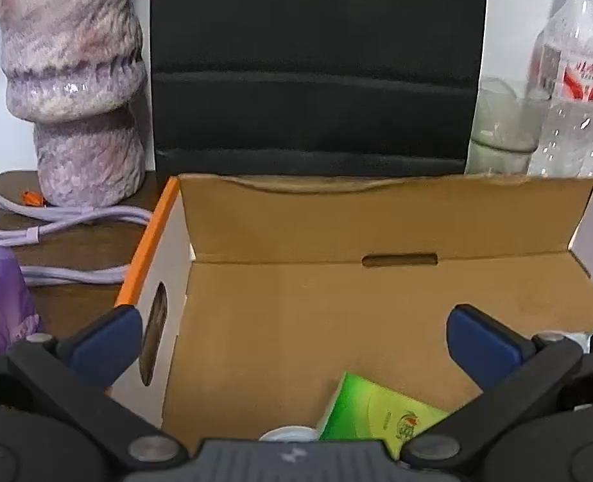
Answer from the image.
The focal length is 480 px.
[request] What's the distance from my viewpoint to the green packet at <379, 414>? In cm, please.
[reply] The depth is 20.6cm.
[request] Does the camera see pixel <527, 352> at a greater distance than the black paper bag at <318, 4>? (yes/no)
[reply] No
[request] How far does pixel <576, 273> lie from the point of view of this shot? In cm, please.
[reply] Close to 33.6cm.
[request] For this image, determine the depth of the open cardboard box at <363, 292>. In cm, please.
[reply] It's roughly 32.7cm from the lens.
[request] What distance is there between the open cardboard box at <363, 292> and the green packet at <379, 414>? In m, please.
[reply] roughly 0.129m
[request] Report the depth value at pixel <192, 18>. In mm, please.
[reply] Close to 317mm.
